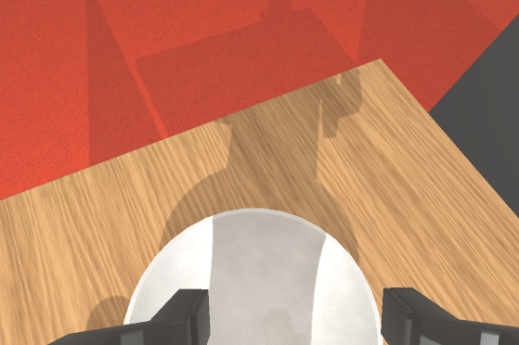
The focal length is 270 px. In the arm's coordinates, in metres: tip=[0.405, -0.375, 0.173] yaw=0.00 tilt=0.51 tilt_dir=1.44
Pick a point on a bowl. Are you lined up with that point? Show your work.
Bowl: at (268, 296)
Where the gripper would land: (272, 311)
Gap right in the picture ≈ -0.002 m
Gap up in the picture ≈ 0.010 m
Picture right, in the arm's axes = (cos(yaw), sin(yaw)) = (cos(0.00), sin(0.00)) = (1.000, 0.000)
Picture up, in the arm's axes = (-sin(yaw), cos(yaw)) = (0.000, 1.000)
Move = gap right × picture right + gap up × picture up = -0.002 × (1.000, 0.000) + 0.010 × (0.000, 1.000) = (-0.002, 0.010) m
New position = tip + move = (0.405, -0.375) + (-0.002, 0.010) = (0.403, -0.365) m
Length of the move = √((-0.002)² + 0.010²) = 0.010 m
Lined up (within 0.02 m)? 0.010 < 0.02, so yes
